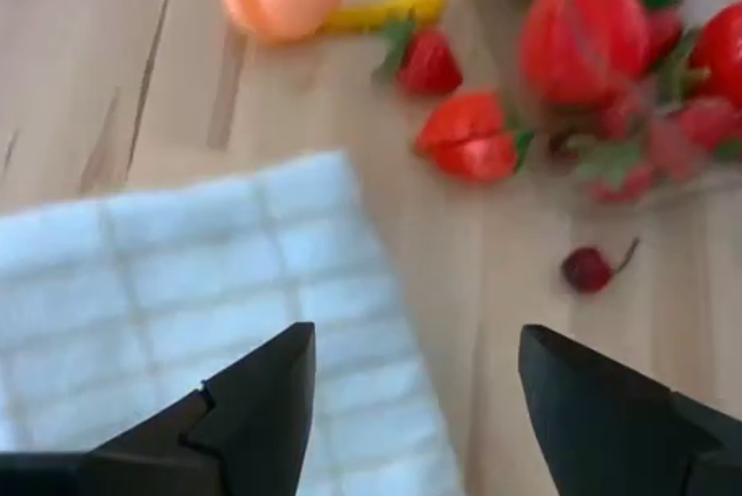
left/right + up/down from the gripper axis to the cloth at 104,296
left 11.6 cm; down 3.1 cm

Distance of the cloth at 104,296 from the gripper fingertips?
approx. 15.2 cm

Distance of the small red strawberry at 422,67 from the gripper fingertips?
approx. 18.1 cm

